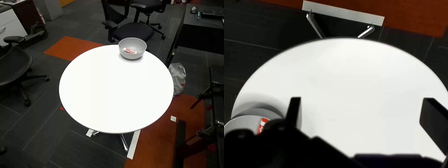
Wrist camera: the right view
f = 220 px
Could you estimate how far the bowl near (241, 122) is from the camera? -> 0.561 metres.
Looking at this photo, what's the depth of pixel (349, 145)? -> 0.629 metres.
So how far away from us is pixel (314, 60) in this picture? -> 0.493 metres.
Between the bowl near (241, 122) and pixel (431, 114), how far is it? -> 0.520 metres.
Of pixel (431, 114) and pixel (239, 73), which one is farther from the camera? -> Pixel (239, 73).
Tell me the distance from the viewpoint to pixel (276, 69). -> 0.492 metres.
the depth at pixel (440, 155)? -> 0.654 metres.
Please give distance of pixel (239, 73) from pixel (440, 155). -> 1.109 metres.
